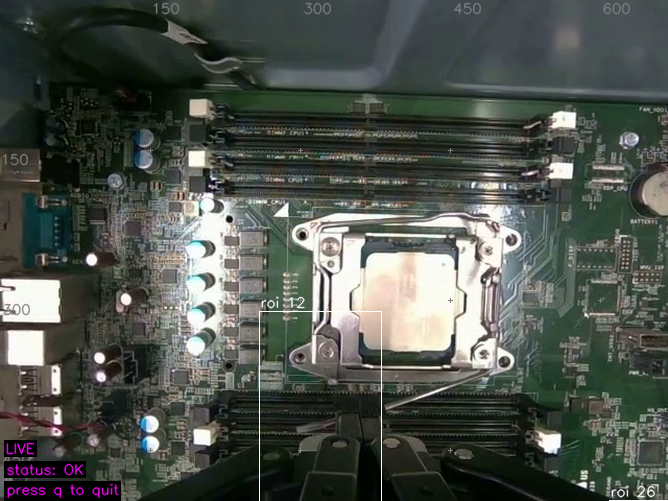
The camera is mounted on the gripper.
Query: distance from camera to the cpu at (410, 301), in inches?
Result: 7.1 in
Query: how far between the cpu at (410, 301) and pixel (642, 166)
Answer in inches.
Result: 4.9 in
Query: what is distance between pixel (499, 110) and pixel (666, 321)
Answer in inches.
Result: 5.1 in
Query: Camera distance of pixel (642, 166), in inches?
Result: 7.4 in
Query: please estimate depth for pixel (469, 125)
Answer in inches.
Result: 7.2 in
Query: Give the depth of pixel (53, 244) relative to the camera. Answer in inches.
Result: 6.9 in
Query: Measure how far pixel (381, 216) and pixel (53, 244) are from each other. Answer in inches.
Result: 5.6 in
